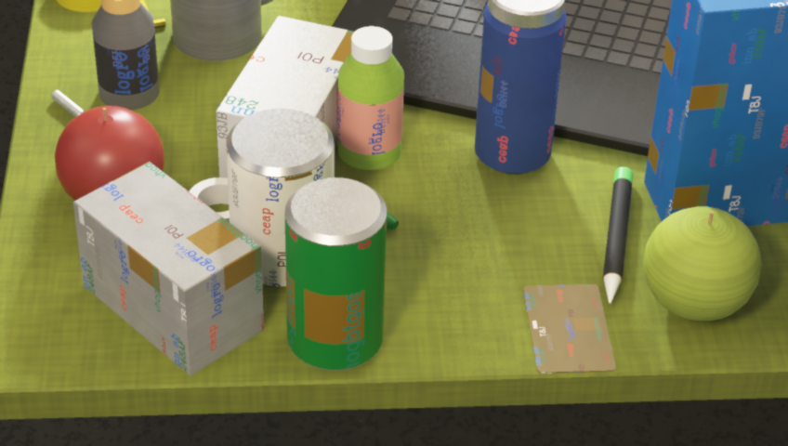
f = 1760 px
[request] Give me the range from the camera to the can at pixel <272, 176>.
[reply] 1.18 m.
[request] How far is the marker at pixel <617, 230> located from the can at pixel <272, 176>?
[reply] 0.27 m.
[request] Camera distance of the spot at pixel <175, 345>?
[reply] 1.18 m.
